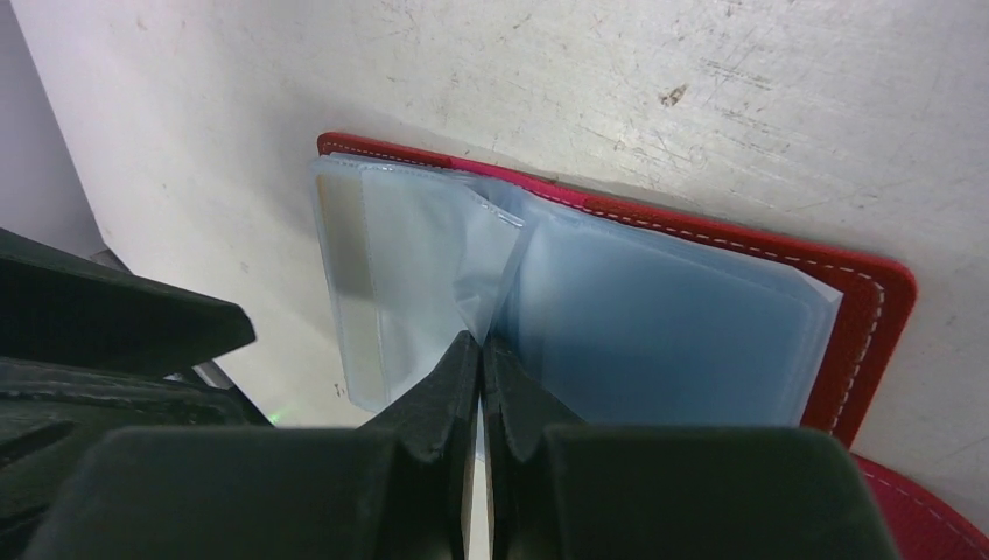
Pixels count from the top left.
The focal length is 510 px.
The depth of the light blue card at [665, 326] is 4.1 inches.
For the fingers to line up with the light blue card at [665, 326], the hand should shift 1.5 inches to the right.
